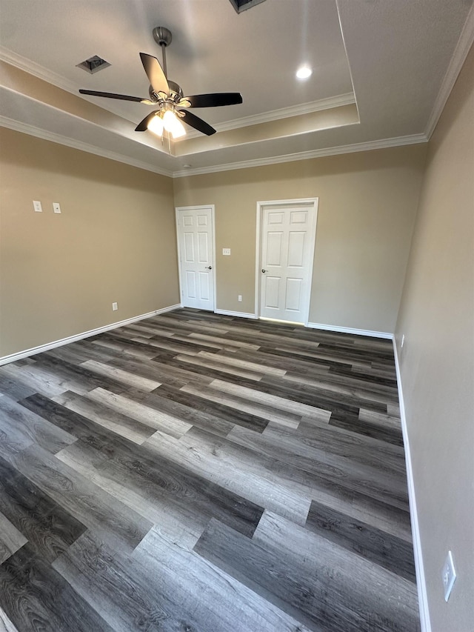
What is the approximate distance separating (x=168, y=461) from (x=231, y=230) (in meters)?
3.93

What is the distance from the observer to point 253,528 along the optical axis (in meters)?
1.37

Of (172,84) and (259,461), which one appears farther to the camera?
(172,84)

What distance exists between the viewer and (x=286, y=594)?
1.11 meters

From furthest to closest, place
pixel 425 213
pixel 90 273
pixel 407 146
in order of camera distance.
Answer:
pixel 90 273
pixel 407 146
pixel 425 213

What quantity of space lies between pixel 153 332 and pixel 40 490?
2777mm

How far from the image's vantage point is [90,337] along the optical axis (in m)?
3.99

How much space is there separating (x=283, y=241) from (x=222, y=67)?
2.40 m

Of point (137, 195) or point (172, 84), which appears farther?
point (137, 195)

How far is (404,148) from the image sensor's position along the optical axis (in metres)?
3.31

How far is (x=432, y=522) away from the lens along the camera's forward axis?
1100mm

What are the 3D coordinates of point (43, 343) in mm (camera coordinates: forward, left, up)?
(3488, 2639, -373)

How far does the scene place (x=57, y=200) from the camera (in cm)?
340

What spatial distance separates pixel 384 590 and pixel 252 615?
0.59m

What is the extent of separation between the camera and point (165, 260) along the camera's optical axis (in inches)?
205

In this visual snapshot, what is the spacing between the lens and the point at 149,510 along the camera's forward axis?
1467 millimetres

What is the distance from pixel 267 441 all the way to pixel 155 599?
1.07 m

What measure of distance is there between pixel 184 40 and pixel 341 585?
3.77 meters

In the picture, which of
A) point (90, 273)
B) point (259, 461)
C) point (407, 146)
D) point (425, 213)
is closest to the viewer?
point (259, 461)

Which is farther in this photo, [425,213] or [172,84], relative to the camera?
[425,213]

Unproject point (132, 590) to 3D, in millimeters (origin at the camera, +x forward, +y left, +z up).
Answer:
(1127, 461, -1210)

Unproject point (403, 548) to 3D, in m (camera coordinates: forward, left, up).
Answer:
(1.28, -0.83, -1.16)

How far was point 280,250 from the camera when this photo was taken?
14.6 ft
